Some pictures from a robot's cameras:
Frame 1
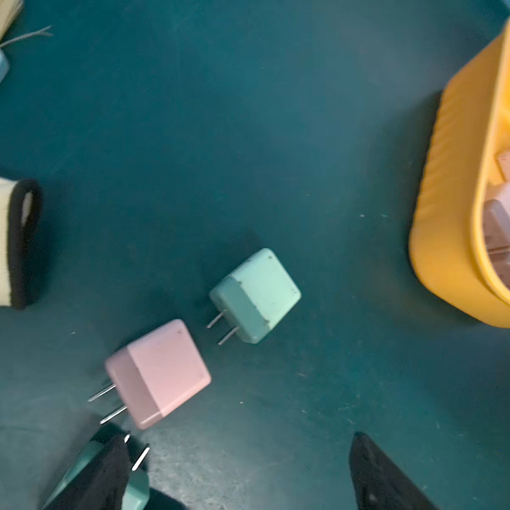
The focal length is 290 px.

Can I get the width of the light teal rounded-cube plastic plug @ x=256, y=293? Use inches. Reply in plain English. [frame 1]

1.8in, roughly.

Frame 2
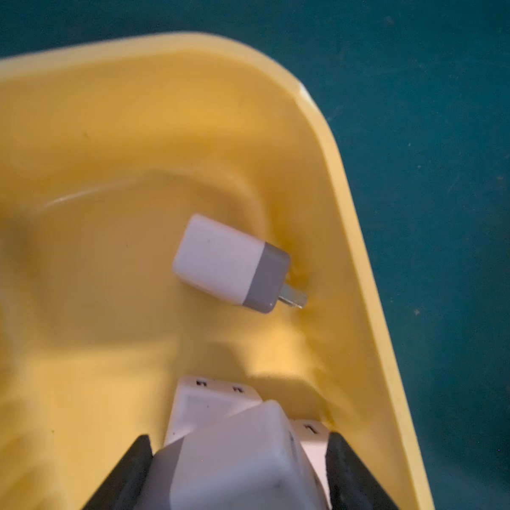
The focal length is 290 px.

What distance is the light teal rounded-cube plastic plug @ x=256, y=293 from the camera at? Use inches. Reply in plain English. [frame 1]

Somewhere near 6.9in.

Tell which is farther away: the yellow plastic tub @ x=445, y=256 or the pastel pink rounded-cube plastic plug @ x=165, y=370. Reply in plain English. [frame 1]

The yellow plastic tub, by depth.

